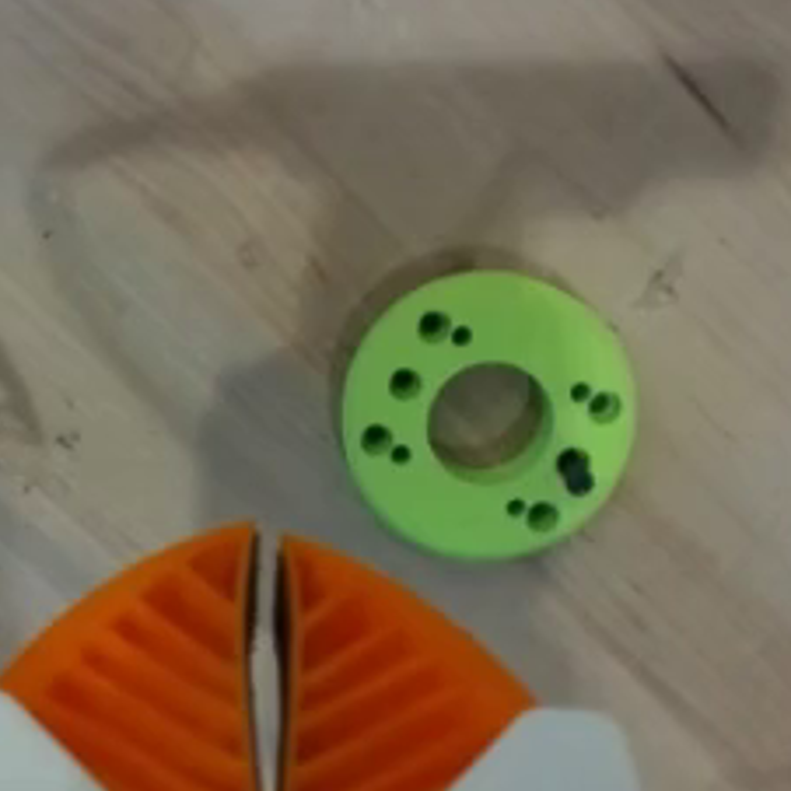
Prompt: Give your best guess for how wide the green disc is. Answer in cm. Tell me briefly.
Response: I'd say 8.7 centimetres.

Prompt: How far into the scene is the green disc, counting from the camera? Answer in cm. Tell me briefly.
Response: It's about 37.8 centimetres away.

